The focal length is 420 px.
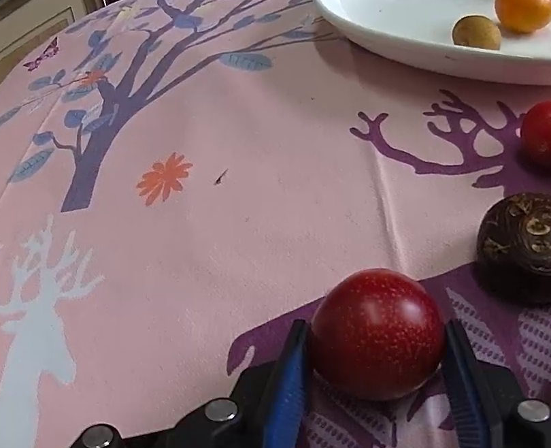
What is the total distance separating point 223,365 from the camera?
14.2 centimetres

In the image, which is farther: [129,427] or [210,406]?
[129,427]

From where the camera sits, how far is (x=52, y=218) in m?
0.23

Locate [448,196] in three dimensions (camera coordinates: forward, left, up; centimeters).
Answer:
(15.9, -7.0, 1.1)

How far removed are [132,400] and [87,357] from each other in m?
0.03

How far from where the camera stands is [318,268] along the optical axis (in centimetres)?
15.6

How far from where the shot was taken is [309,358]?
114 millimetres

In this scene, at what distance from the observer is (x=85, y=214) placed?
217mm

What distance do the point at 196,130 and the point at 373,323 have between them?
17.1cm

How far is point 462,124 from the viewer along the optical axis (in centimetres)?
18.4

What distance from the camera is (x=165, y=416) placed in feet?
0.44

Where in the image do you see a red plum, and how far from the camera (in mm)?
(377, 318), 99 mm

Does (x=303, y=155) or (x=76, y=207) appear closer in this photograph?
(x=303, y=155)

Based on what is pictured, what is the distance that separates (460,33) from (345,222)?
0.14m

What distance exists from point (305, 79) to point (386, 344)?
184 mm

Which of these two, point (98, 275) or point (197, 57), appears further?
point (197, 57)

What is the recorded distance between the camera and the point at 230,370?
0.14 metres

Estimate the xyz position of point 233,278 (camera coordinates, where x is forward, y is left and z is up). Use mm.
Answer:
(164, 17, -21)
